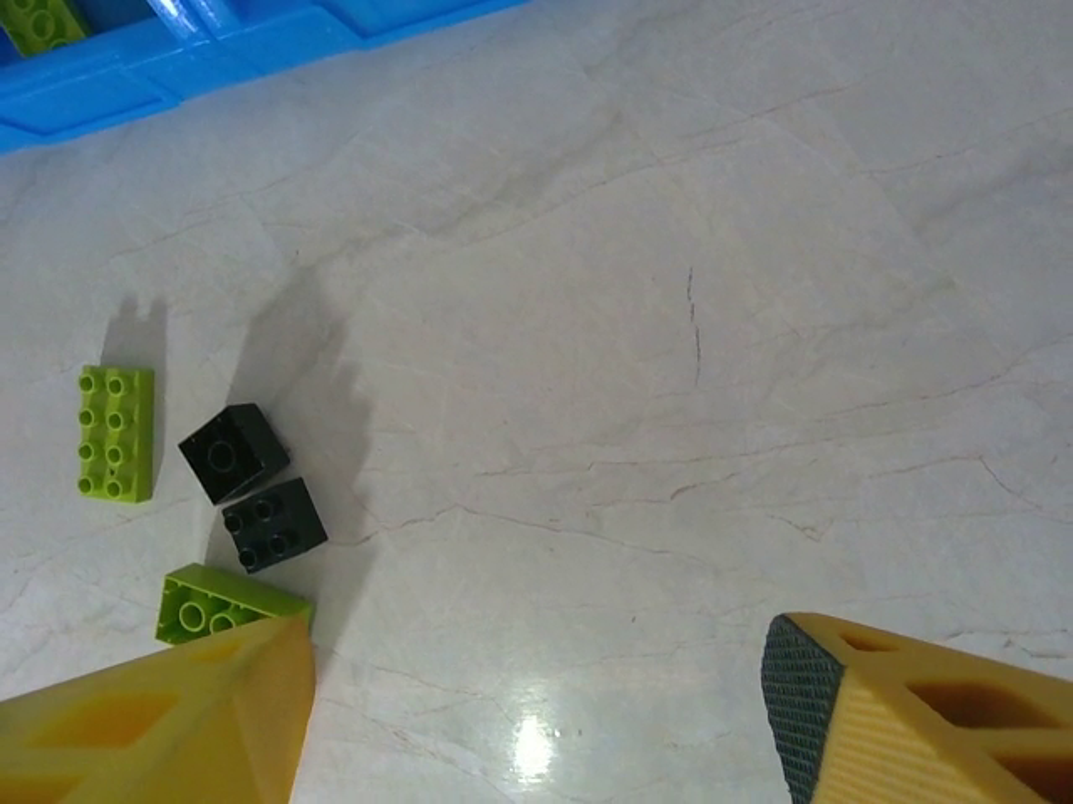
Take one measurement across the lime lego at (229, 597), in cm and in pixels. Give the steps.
True span ≈ 5.4 cm
Opposite edges: (160, 608), (285, 589)
Apparent span = sqrt((285 - 160)^2 + (608 - 589)^2) = 126 px
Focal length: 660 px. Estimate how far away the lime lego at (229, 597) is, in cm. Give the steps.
Depth = focal length * true span / apparent span = 660 * 5.4 / 126 = 28.3 cm
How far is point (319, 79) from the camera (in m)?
0.28
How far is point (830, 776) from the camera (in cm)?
7.6
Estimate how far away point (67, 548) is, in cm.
32.9
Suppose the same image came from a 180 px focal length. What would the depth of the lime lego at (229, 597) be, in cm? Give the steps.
Depth = focal length * true span / apparent span = 180 * 5.4 / 126 = 7.7 cm
